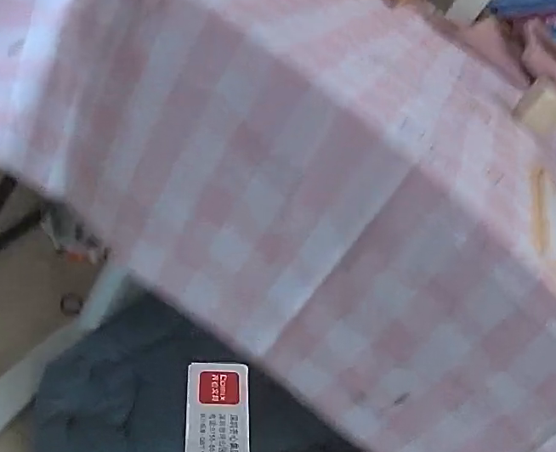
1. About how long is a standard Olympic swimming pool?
50 metres
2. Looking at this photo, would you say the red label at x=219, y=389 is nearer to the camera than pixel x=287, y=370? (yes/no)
Yes
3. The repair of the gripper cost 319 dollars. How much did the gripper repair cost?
The gripper repair cost 319 dollars.
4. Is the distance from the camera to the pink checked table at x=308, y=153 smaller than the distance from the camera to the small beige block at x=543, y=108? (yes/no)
Yes
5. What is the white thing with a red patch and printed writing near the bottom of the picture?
It looks like a white label or card with a red logo and printed text on it.
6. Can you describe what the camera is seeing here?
The view is tilted and shows a table draped with a checked cloth that hangs over the side. Below it is a dark grey surface with a printed white item on it, and a few partly visible things sit on the table at the right.
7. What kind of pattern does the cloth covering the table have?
The tablecloth has a pale pink and white checked pattern.
